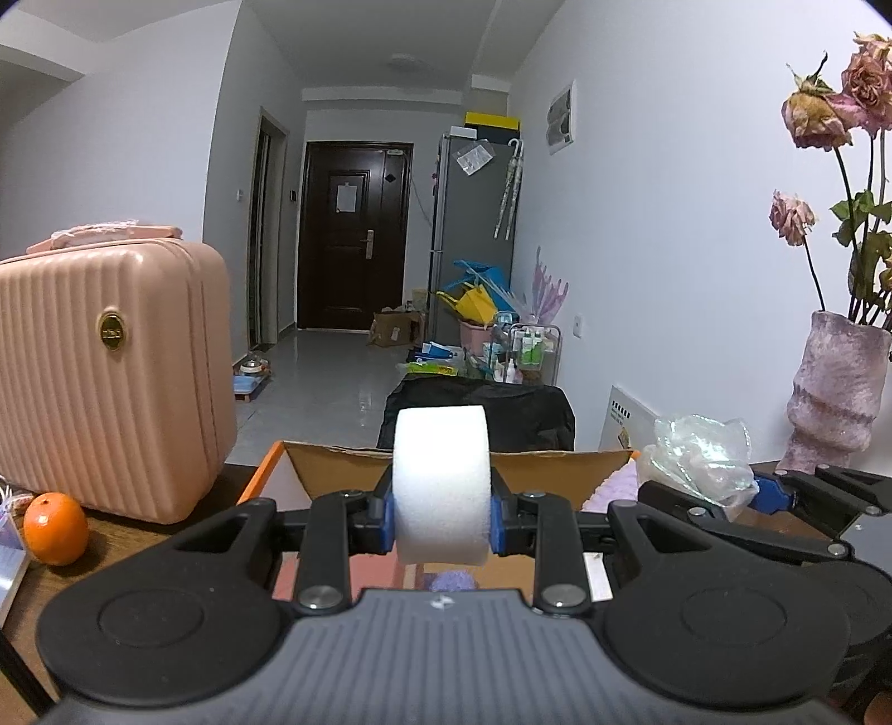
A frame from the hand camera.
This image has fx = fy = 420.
the open orange cardboard box z-depth: 13.6 inches
the dark door observed depth: 171.7 inches
farther from lens, the pink ribbed suitcase or the white foam sponge: the pink ribbed suitcase
breadth of the white foam sponge: 1.2 inches
the white foam sponge actual length: 2.0 inches
